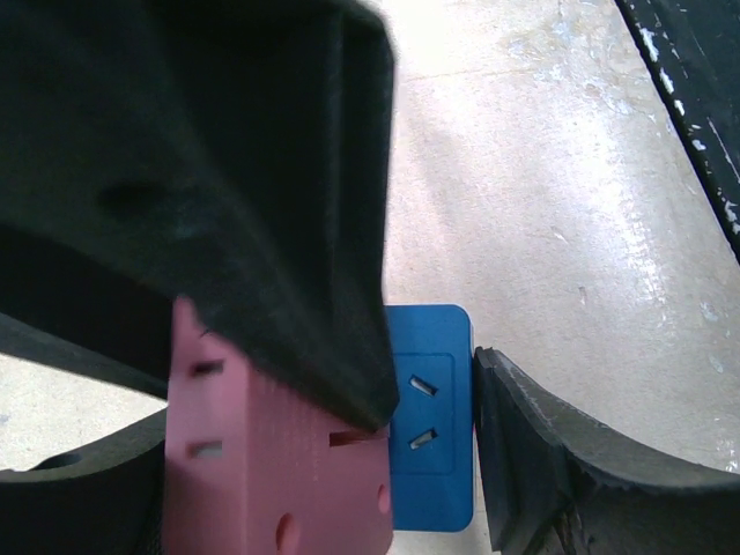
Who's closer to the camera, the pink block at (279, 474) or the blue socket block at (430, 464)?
pink block

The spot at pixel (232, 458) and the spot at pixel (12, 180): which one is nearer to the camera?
spot at pixel (12, 180)

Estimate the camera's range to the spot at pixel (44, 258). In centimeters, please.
7.1

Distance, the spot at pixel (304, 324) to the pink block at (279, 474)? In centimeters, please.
2.9

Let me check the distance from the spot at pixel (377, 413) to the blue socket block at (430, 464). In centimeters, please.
3.6

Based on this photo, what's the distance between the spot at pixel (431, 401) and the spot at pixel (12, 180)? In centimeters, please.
10.8

